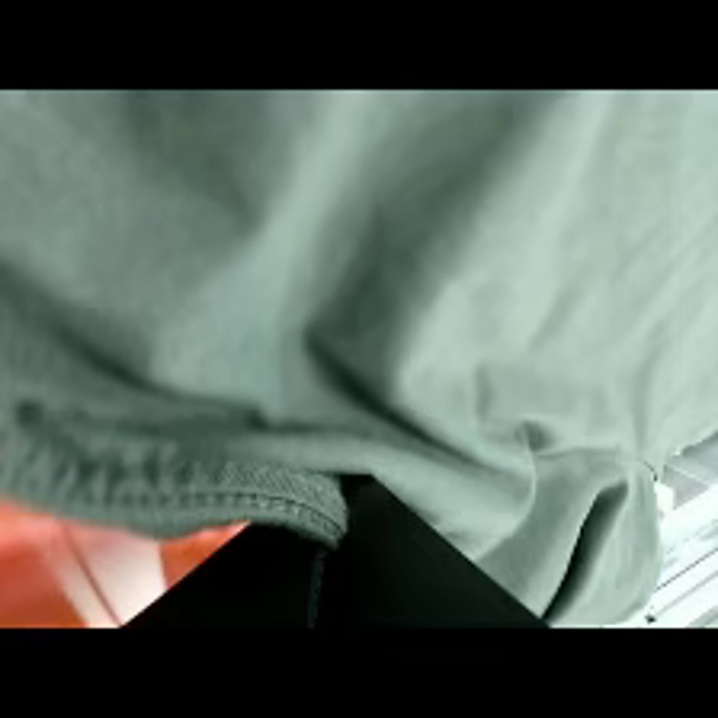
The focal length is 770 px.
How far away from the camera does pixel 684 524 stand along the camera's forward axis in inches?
16.08

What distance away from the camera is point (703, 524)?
0.424 m
